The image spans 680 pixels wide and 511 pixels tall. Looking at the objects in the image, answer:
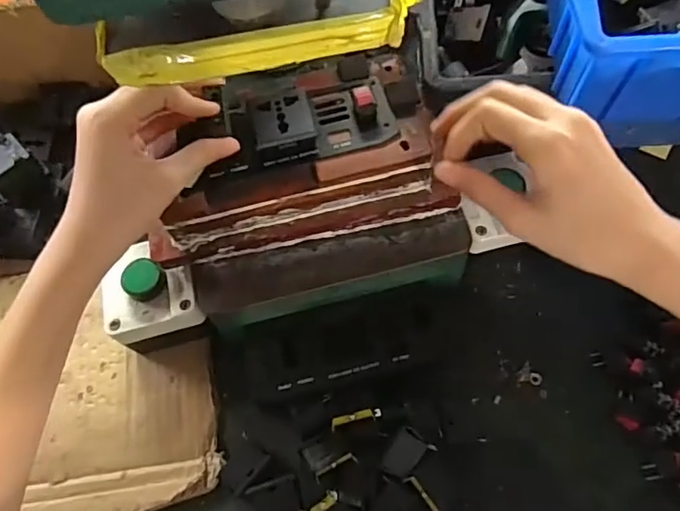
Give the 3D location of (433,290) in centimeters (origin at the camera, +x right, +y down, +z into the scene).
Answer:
(7.2, 2.7, 42.4)

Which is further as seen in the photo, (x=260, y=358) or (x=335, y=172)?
(x=260, y=358)

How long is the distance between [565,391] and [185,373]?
0.28 m

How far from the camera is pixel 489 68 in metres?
0.47

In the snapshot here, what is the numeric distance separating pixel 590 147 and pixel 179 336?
32.0cm

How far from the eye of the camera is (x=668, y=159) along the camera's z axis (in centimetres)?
46.5

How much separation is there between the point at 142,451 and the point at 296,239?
190mm

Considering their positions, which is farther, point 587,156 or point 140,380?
point 140,380

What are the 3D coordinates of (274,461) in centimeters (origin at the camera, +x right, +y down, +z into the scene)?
(-4.5, 14.3, 37.9)

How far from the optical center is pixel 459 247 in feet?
1.25

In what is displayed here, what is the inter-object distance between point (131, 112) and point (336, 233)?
0.15 m

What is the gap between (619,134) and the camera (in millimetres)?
458

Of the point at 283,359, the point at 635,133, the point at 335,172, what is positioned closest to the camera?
the point at 335,172

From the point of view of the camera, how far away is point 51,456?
39.5cm

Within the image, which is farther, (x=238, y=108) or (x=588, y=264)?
(x=238, y=108)

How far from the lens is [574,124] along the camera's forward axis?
0.27 metres

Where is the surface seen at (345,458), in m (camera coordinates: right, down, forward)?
(0.004, 0.138, 0.371)

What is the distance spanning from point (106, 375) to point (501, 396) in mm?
298

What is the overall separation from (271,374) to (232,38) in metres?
0.22

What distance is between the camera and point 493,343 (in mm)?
415

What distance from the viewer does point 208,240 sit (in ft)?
1.23

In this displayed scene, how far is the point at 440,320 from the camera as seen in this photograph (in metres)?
0.41

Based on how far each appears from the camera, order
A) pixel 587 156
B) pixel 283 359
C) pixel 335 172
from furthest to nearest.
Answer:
pixel 283 359, pixel 335 172, pixel 587 156
